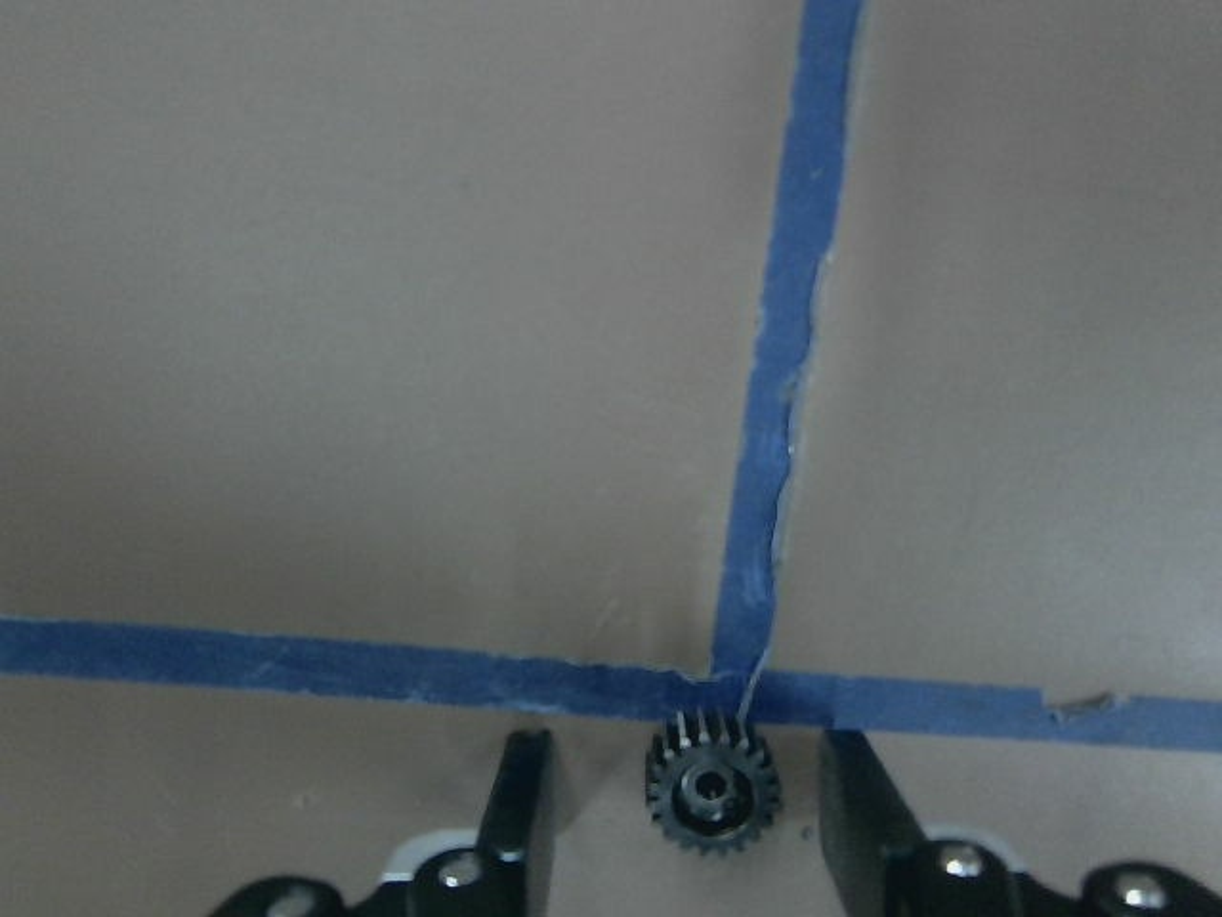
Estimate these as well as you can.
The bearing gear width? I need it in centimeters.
approximately 2.3 centimeters
